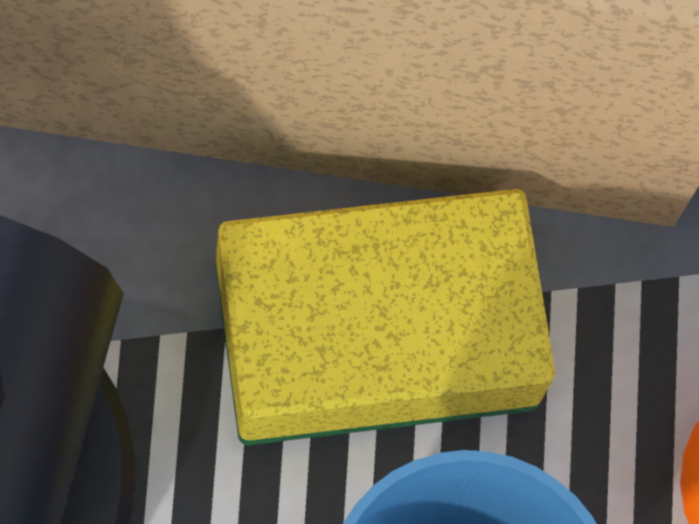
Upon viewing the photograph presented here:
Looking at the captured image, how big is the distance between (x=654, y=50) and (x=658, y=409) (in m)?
0.16

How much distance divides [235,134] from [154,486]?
0.11 meters

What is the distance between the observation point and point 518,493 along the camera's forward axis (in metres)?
0.81

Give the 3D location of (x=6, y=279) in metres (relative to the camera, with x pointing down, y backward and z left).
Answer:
(0.005, -0.755, 0.092)

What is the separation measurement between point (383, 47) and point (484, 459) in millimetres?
121

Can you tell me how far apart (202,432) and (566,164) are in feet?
0.47

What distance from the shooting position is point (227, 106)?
0.87 m

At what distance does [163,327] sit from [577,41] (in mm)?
189

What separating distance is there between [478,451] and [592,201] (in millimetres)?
143

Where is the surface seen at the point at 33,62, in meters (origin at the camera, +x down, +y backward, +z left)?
(-0.060, -0.854, 0.096)

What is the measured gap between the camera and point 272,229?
0.87 meters

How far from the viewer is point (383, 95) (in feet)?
2.76

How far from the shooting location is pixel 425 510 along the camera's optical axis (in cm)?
82.6

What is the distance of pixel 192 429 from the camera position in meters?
0.89

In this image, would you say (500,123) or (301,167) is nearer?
(500,123)

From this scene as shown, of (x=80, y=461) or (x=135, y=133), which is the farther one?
(x=135, y=133)

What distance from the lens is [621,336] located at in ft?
2.98

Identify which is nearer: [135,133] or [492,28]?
[492,28]

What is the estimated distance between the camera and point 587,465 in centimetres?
89.6

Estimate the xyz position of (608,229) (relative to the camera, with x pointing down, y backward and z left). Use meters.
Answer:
(-0.011, -0.919, -0.084)

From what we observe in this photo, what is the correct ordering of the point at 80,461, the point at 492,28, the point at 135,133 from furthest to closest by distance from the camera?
1. the point at 135,133
2. the point at 80,461
3. the point at 492,28

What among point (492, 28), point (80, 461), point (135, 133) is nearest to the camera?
point (492, 28)

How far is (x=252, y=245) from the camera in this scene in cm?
86.7
